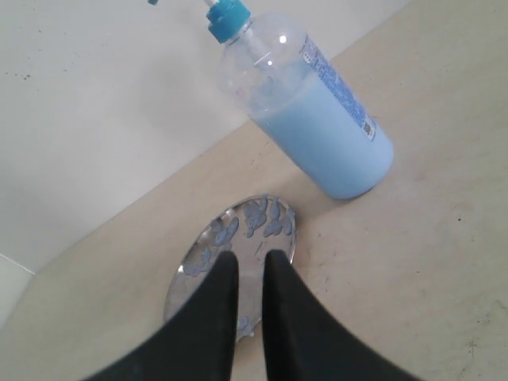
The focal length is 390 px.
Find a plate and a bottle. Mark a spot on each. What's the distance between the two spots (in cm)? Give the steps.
Plate: at (252, 236), depth ≈ 47.6 cm
Bottle: at (325, 134), depth ≈ 35.0 cm
Difference in the image plane ≈ 13.0 cm
Depth difference = 47.6 - 35.0 = 12.6 cm
Straight-line distance = √(difference in the image plane² + depth difference²) = √(13.0² + 12.6²) = 18.1 cm
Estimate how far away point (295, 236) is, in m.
0.405
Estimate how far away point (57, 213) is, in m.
0.915
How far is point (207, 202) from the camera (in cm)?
63.3
